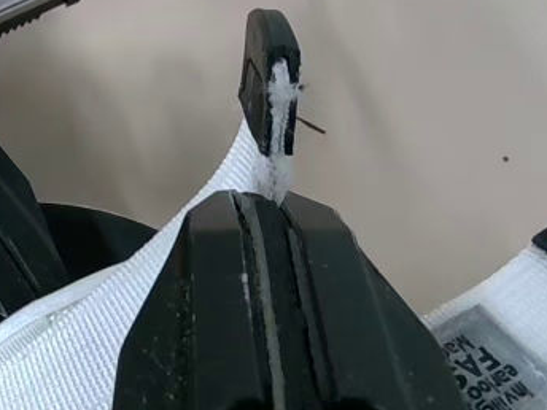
- I need to know: is the surface at <498, 372> over 5 cm from the camera?
= yes
- I need to know: is the label at <503, 350> over 18 cm from the camera?
= no
- I need to know: is the white strap at <261, 139> over 4.5 cm from the camera?
= yes
- I need to know: is the surface at <253, 318> over 10 cm from the camera?
= no
- I need to know: is the surface at <21, 212> over 6.5 cm from the camera?
= yes
- I need to know: is the surface at <533, 10> over 35 cm from the camera?
= no
- Could you estimate how far the surface at <528, 347> is from the camera? Report lengths in centimeters. Number only.
= 10.0
